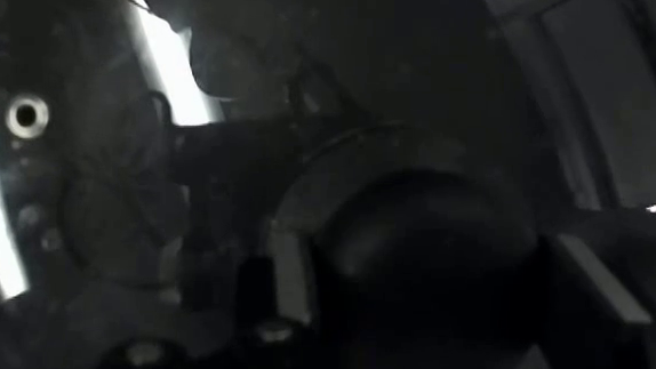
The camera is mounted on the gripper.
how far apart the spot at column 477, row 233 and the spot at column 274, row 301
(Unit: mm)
43 millimeters.
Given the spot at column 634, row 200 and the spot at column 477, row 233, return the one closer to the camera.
The spot at column 477, row 233.
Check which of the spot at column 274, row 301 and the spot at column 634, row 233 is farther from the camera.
The spot at column 634, row 233.
